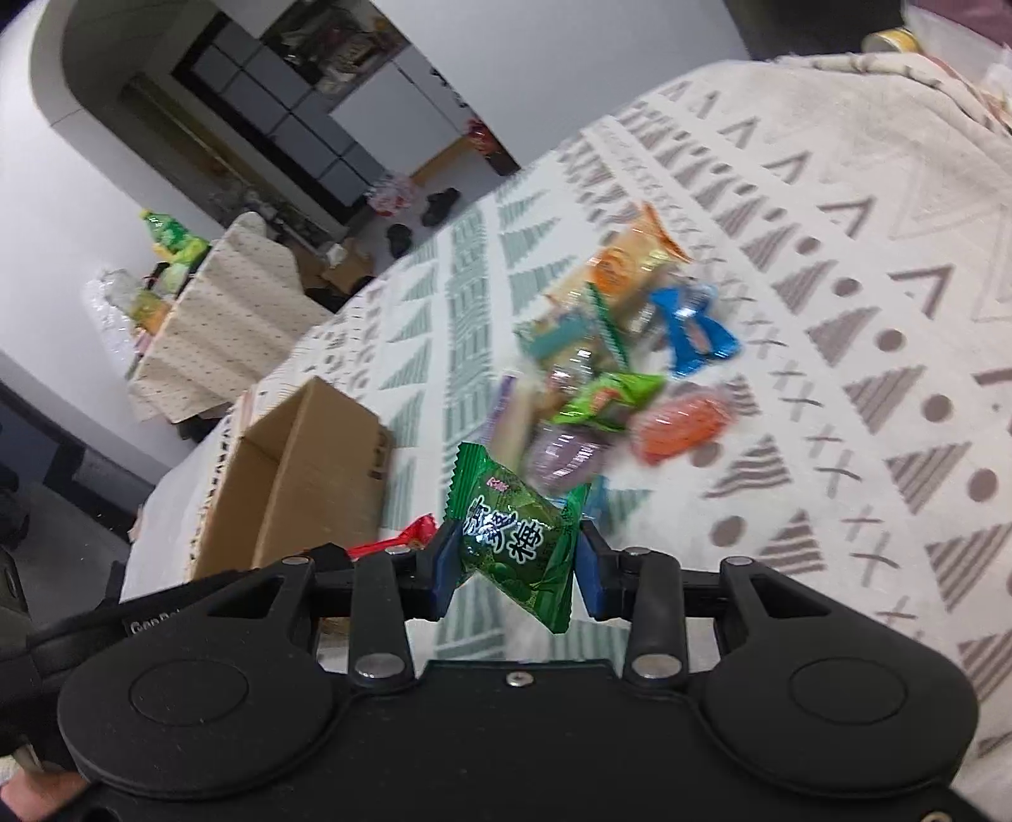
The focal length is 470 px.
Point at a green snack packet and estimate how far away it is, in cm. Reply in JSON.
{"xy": [606, 403], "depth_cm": 26.3}
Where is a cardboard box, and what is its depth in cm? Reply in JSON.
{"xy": [303, 480], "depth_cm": 31.7}
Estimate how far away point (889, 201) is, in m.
0.216
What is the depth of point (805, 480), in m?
0.190
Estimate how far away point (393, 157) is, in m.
2.428
